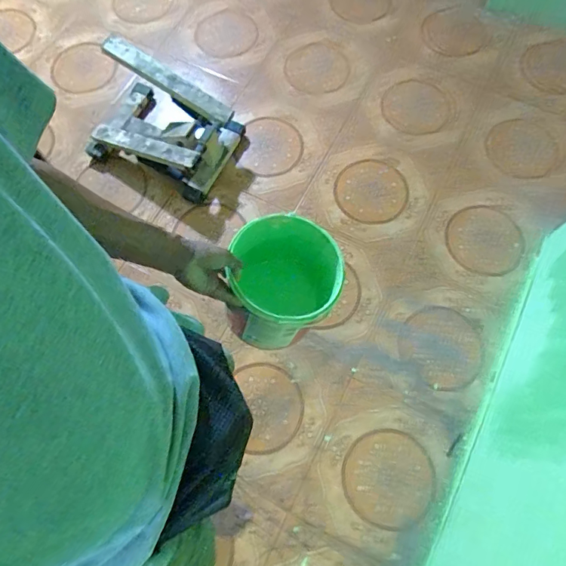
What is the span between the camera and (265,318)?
2.144ft

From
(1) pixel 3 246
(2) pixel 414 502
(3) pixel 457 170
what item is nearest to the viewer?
(1) pixel 3 246

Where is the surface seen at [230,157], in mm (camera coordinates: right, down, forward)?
(-191, -458, 1600)

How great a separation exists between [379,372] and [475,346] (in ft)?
1.00

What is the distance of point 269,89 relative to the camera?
1.67m

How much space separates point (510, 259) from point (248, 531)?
1.13m

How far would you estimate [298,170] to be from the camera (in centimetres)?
155.2

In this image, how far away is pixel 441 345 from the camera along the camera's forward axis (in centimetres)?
131.3

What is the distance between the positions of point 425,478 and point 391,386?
25.4 cm

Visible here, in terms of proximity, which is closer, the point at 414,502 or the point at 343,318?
the point at 414,502

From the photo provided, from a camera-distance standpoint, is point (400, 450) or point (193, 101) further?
point (193, 101)

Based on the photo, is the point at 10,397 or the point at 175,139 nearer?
the point at 10,397

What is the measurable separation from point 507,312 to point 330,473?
715mm

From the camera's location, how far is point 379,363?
4.234ft

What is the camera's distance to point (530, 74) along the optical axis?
1590 mm

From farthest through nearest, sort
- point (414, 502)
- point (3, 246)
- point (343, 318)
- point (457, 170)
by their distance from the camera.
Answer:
point (457, 170) → point (343, 318) → point (414, 502) → point (3, 246)

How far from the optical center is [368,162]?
1533 mm

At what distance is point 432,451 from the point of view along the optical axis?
121.3 centimetres

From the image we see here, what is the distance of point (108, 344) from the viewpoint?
1.048 feet

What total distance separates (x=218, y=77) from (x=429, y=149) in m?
0.87

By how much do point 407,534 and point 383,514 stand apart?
2.87 inches

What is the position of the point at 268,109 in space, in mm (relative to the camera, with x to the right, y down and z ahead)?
(-55, -653, 1646)

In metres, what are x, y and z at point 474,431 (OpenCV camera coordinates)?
(0.542, 0.420, 1.242)
